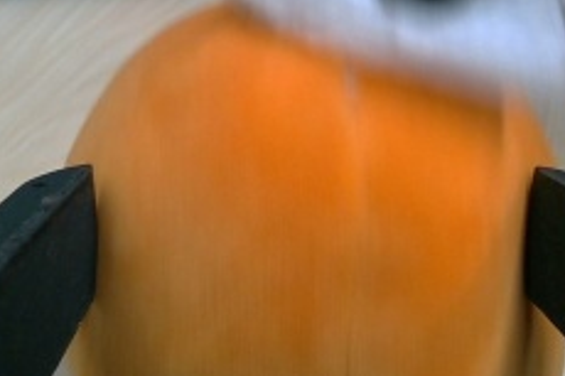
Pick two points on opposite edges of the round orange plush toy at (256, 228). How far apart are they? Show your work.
Real size ≈ 6.9 cm
Edges: (101, 228), (522, 228)
Size in pixels = 522 − 101 = 421 px
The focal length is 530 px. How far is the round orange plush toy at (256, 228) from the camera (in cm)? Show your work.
Depth = focal length × real size / size in pixels = 530 × 6.9 / 421 = 8.7 cm
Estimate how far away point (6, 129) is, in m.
0.23
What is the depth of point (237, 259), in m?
0.09
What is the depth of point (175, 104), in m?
0.09
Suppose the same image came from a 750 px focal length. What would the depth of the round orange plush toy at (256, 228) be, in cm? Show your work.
Depth = focal length × real size / size in pixels = 750 × 6.9 / 421 = 12.3 cm
